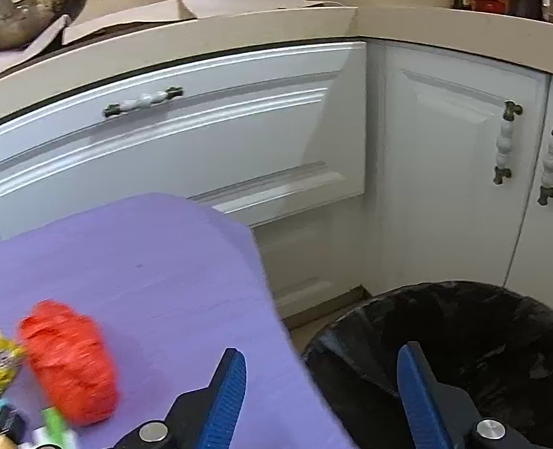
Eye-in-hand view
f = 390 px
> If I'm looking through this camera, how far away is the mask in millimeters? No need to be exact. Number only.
Not found
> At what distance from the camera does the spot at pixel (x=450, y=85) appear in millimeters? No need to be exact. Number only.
512
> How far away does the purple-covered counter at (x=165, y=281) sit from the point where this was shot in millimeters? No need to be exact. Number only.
258
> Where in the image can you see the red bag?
(x=70, y=369)
